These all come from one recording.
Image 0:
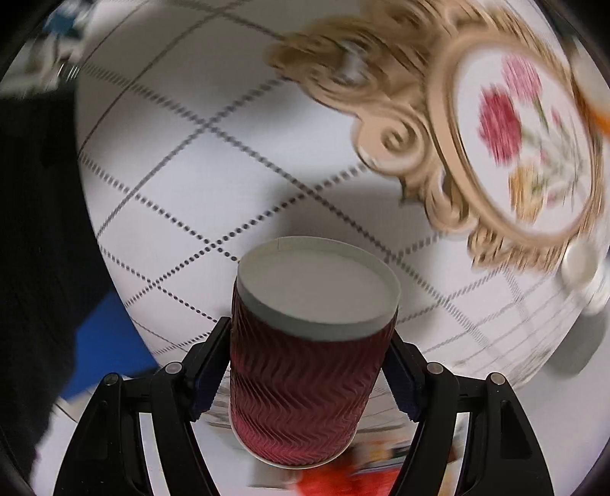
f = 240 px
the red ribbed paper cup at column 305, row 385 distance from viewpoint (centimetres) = 6.7
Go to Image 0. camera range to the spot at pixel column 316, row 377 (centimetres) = 6.6
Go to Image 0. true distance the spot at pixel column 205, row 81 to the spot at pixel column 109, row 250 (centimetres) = 12.0
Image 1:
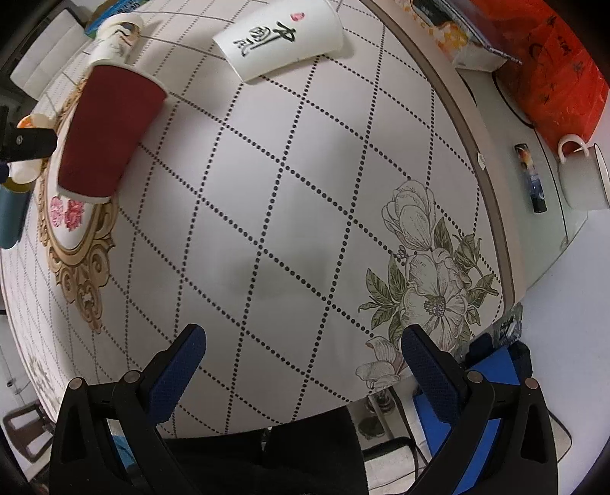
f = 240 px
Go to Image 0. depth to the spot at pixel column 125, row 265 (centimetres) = 12.1
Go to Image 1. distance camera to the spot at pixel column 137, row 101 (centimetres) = 18.2
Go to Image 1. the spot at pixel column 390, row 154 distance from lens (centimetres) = 24.7
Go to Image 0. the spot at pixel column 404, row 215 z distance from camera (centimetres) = 10.7
